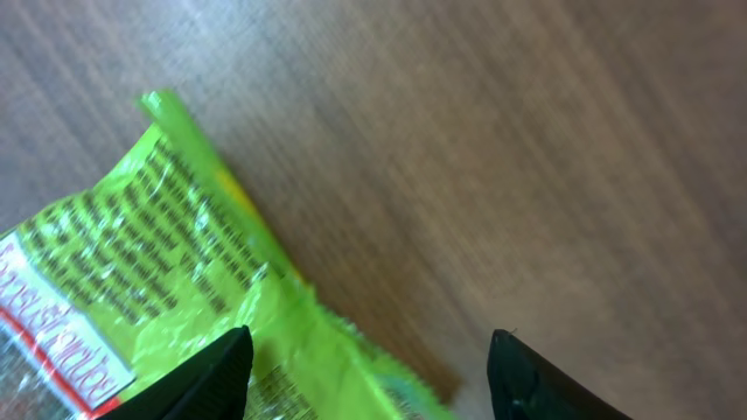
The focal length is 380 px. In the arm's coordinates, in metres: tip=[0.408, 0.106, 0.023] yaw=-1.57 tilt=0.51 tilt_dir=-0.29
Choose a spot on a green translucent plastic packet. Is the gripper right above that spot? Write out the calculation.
Green translucent plastic packet: at (146, 266)
Where the gripper would land: (354, 317)
Offset right in the picture ≈ -0.059 m
Offset up in the picture ≈ 0.019 m
Picture right, in the arm's axes = (cos(yaw), sin(yaw)) = (cos(-1.57), sin(-1.57)) = (0.001, -1.000)
Picture up, in the arm's axes = (-sin(yaw), cos(yaw)) = (1.000, 0.001)
Move = offset right × picture right + offset up × picture up = -0.059 × (0.001, -1.000) + 0.019 × (1.000, 0.001) = (0.019, 0.059) m
New position = tip + move = (0.408, 0.106) + (0.019, 0.059) = (0.427, 0.165) m
Distance to move = √(0.019² + 0.059²) = 0.062 m
Lined up (within 0.02 m)? 0.062 ≥ 0.02, so no
